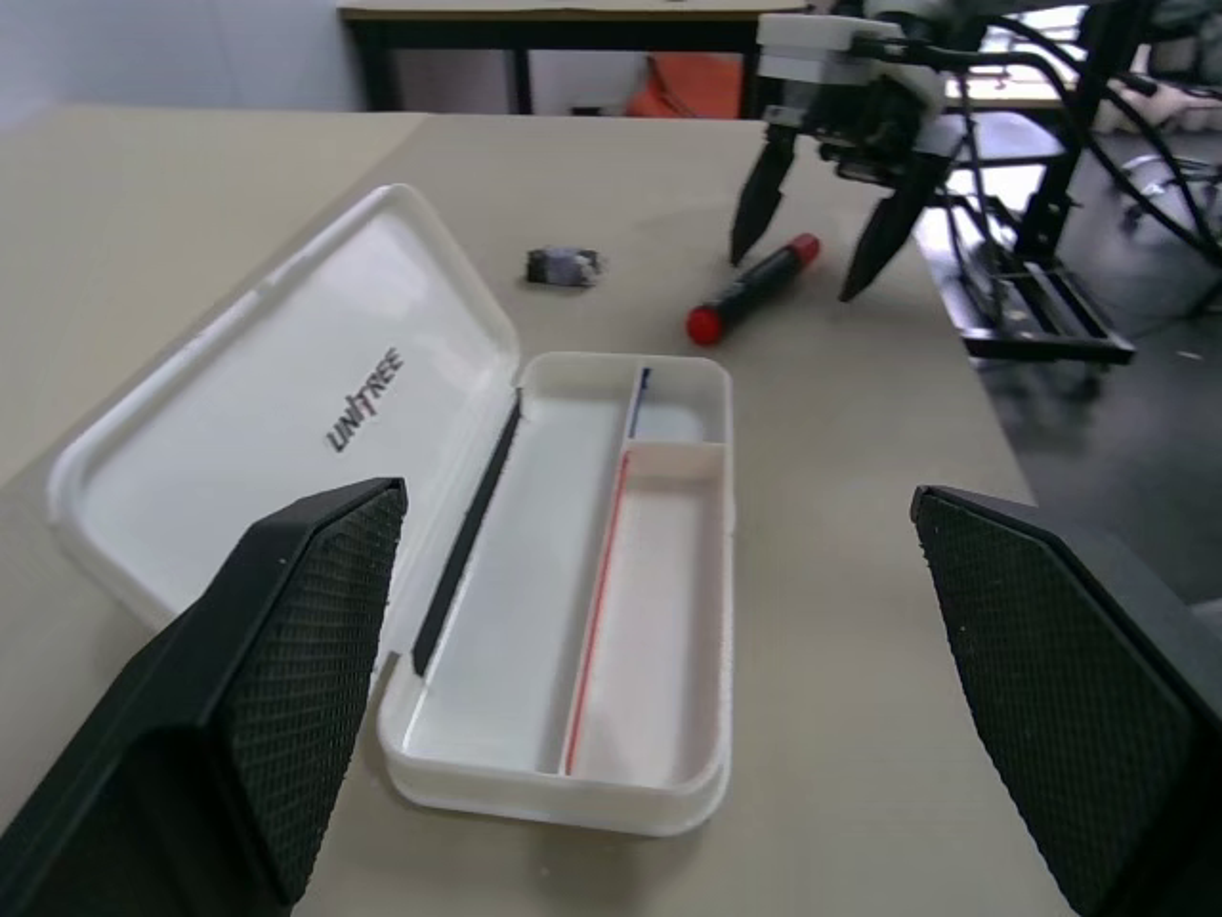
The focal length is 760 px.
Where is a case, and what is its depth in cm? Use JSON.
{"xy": [558, 640], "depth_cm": 21.6}
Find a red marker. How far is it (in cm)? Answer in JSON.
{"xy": [711, 319], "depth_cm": 34.1}
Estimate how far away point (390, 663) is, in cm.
20.3
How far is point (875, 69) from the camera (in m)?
0.314
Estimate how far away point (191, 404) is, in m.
0.175
